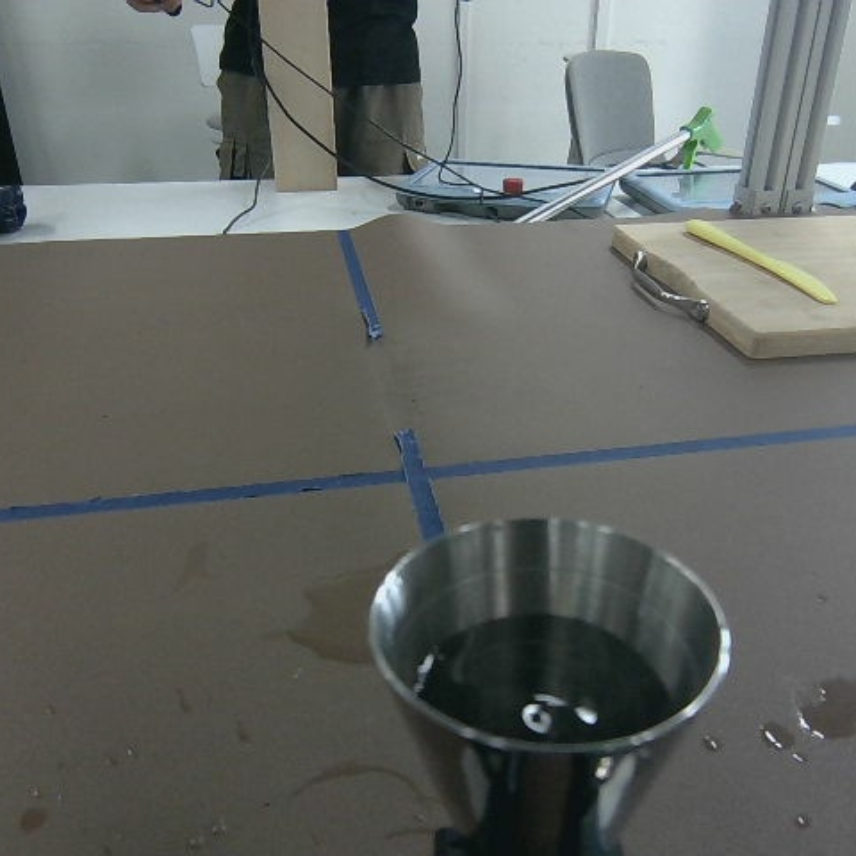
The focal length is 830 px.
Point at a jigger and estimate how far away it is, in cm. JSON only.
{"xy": [550, 650], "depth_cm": 19.7}
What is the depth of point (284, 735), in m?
0.246
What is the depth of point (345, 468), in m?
0.377
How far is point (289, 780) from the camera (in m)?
0.232
